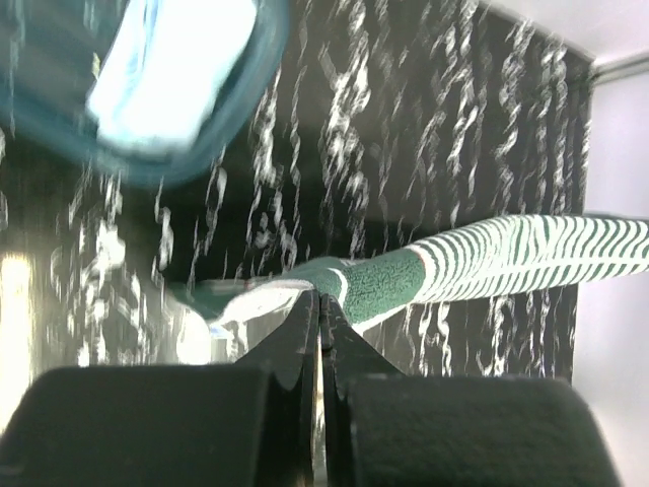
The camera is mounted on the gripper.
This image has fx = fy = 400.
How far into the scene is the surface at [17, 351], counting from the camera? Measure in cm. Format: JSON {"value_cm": 35.5}
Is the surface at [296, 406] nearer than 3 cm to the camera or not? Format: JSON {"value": false}
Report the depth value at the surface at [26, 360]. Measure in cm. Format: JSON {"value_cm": 35.9}
